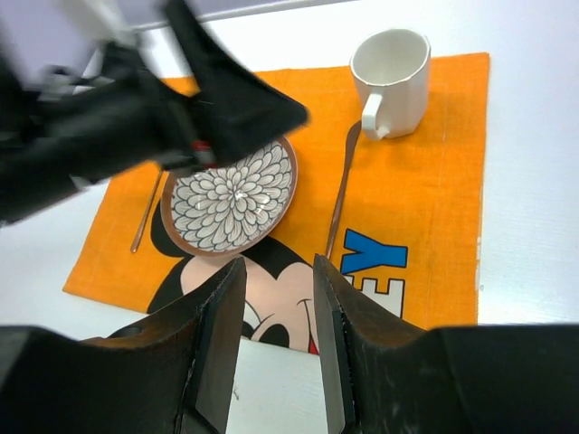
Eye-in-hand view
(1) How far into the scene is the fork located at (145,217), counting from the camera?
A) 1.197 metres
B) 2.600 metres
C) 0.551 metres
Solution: C
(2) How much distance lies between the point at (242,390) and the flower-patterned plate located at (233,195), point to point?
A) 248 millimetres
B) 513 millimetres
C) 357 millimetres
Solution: A
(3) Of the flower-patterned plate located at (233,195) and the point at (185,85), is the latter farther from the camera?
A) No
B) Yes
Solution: B
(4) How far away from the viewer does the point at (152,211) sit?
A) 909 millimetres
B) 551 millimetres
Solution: B
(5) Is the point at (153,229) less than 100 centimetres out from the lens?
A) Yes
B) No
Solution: A
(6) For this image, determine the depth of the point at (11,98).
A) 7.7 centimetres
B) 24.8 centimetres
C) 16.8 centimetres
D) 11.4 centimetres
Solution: C
